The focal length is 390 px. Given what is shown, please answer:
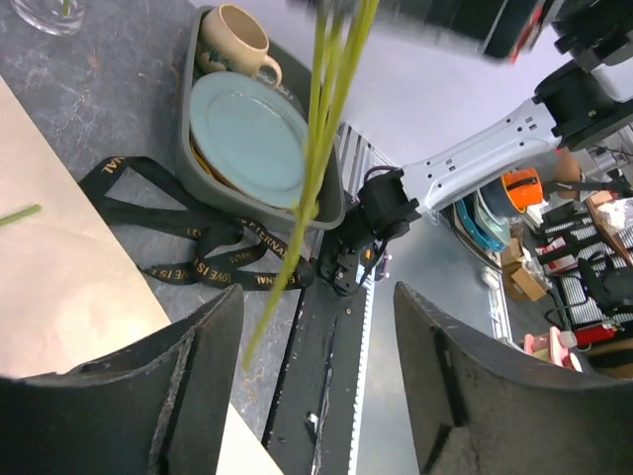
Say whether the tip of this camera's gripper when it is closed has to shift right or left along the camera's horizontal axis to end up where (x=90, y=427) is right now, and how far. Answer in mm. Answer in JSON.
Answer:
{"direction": "left", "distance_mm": 30}

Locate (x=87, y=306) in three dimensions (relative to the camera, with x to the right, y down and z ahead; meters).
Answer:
(-0.209, 0.060, 0.343)

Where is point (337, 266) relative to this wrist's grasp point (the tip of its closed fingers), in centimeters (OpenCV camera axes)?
(2.6, 2.3, 44.1)

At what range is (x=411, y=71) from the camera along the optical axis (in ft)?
2.417

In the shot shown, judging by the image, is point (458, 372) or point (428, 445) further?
point (428, 445)

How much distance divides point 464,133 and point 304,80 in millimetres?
360

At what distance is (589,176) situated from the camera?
1076 millimetres

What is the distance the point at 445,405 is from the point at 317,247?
0.517 metres

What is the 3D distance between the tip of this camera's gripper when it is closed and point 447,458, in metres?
0.079

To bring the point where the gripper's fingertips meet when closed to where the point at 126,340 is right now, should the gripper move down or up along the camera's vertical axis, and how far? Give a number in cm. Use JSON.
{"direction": "down", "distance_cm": 7.4}

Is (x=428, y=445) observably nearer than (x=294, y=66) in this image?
Yes

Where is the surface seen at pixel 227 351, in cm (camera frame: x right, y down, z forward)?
(-2.8, 3.3, 11.5)

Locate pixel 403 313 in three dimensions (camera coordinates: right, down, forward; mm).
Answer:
(26, 24, 124)

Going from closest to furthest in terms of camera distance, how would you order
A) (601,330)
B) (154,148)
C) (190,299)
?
(190,299) → (154,148) → (601,330)

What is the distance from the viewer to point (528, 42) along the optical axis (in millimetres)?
153

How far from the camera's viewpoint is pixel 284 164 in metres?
0.572

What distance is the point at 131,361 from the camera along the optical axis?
74 millimetres

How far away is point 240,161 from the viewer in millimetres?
515

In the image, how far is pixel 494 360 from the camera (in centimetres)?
7.4

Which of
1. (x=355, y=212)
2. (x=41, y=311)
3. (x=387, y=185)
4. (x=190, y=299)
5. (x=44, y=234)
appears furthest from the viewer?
(x=355, y=212)

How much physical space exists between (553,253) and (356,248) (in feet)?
11.941

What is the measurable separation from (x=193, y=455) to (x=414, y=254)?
724 millimetres

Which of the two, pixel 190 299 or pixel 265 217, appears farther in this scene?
pixel 265 217

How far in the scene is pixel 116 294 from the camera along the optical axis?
14.32 inches

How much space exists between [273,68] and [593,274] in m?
3.515

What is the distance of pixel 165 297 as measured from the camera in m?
0.400

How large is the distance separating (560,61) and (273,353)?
707 mm
